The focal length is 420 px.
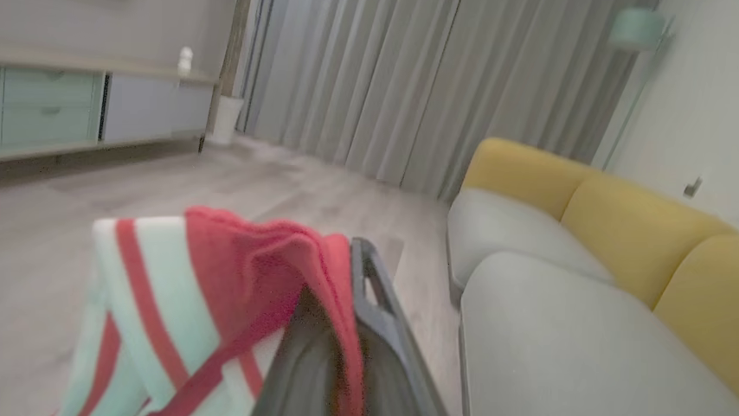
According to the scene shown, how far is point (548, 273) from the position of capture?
1359 mm

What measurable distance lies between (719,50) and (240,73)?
3.18 metres

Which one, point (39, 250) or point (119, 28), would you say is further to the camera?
point (119, 28)

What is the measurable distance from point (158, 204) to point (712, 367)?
2033 millimetres

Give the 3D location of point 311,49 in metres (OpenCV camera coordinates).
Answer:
(-0.494, -1.360, 3.645)

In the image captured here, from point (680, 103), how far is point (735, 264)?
1612 millimetres

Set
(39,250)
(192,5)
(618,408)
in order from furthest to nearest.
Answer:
1. (192,5)
2. (39,250)
3. (618,408)

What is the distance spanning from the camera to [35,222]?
1367 mm

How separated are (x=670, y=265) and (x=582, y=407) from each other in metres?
1.06

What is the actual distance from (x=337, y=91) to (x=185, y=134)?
1.52 meters

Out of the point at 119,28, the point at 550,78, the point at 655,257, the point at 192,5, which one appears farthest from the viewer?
the point at 550,78

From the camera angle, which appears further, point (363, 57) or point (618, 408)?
point (363, 57)

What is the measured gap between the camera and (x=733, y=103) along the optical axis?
2002mm

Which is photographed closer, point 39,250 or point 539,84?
point 39,250

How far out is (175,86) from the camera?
228.6 cm

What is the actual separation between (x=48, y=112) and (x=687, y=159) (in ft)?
9.67

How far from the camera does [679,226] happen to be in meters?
1.57

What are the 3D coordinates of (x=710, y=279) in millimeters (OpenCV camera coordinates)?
(1032, 218, 1302)

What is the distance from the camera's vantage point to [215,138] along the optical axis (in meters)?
3.10

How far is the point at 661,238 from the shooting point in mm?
1616

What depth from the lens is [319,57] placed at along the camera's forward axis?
3647 mm

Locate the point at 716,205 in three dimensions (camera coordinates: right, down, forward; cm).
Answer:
(149.9, -1.1, 187.4)

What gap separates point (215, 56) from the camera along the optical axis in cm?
322.7
